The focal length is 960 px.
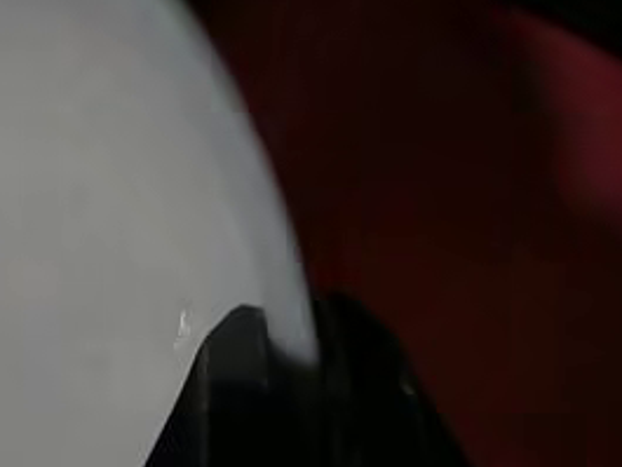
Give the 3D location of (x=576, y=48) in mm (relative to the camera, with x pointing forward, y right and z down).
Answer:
(173, 47, -33)

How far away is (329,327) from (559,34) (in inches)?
4.23

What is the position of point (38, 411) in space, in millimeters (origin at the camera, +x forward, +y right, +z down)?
(147, -43, 28)

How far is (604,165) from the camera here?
0.165 meters

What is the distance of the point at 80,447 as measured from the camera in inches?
5.61

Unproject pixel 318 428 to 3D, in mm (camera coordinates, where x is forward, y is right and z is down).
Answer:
(84, 0, 17)

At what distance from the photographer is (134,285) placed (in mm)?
133

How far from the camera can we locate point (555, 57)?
0.176 m

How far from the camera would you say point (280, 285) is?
8.8 centimetres

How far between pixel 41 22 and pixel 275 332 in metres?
0.059

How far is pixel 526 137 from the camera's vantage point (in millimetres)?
176

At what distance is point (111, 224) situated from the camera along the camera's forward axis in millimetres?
133

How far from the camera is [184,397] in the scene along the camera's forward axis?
0.083 meters

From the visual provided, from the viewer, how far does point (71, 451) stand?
14.3cm
